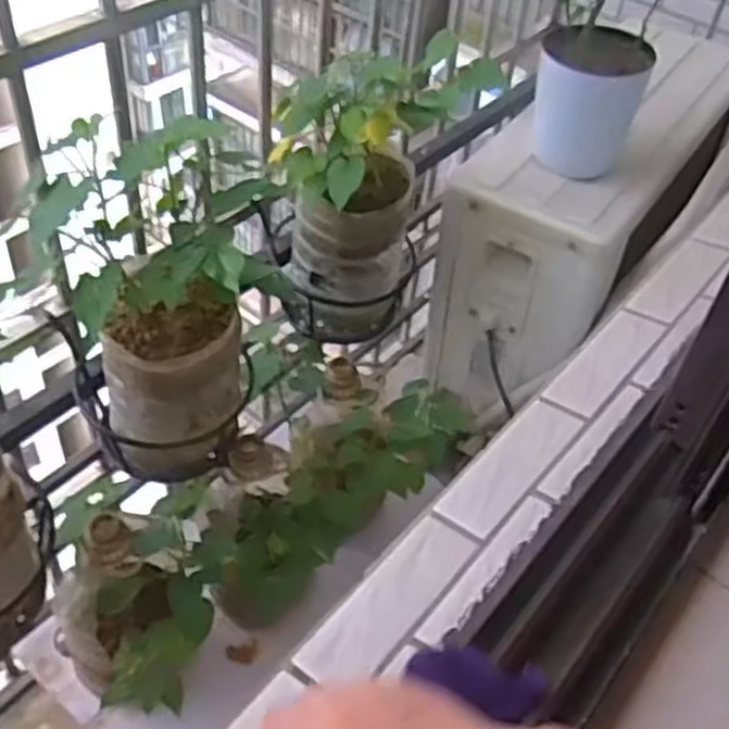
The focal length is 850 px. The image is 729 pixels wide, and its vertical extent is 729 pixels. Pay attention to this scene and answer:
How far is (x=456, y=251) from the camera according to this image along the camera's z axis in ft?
3.927

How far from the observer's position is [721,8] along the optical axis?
1.471 meters

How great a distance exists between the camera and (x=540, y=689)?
478 millimetres

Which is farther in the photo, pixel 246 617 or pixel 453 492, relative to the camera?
pixel 246 617

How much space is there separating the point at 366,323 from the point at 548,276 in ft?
0.930

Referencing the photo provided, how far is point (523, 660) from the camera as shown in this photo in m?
0.502

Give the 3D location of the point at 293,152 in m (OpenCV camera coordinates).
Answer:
(-0.088, -0.263, 1.041)

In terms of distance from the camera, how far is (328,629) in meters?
0.542

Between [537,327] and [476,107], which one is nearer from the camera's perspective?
[537,327]

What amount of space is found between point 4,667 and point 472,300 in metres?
0.932

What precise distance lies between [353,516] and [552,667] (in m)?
0.678

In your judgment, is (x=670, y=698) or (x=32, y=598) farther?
(x=32, y=598)

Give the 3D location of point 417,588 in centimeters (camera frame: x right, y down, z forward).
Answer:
(3.5, 14.7, 56.6)

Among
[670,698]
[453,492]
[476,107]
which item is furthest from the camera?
[476,107]

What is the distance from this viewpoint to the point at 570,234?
106.7 cm

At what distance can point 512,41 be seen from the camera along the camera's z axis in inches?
64.46

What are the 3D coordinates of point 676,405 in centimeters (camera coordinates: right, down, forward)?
(22.7, 3.0, 62.3)

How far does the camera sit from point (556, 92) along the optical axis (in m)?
1.090

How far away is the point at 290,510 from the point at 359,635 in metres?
0.615

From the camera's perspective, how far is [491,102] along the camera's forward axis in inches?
63.82

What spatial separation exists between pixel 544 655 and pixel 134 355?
1.904 feet

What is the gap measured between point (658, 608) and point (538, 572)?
7.6 cm

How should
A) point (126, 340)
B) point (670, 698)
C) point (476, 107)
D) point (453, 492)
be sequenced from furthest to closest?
point (476, 107), point (126, 340), point (453, 492), point (670, 698)
